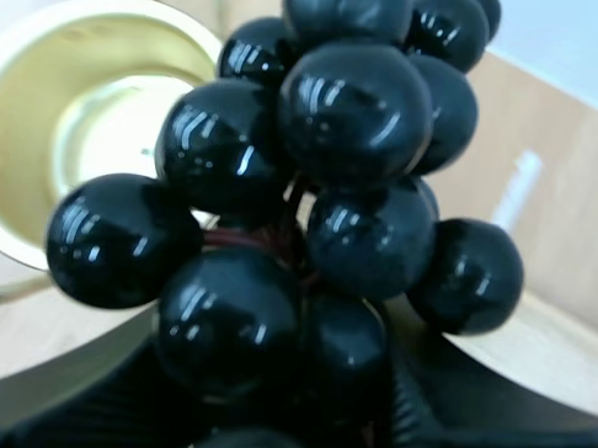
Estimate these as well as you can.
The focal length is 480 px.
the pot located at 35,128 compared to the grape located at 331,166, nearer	The grape
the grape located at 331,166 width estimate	2.5 cm
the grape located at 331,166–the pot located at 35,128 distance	28.9 cm
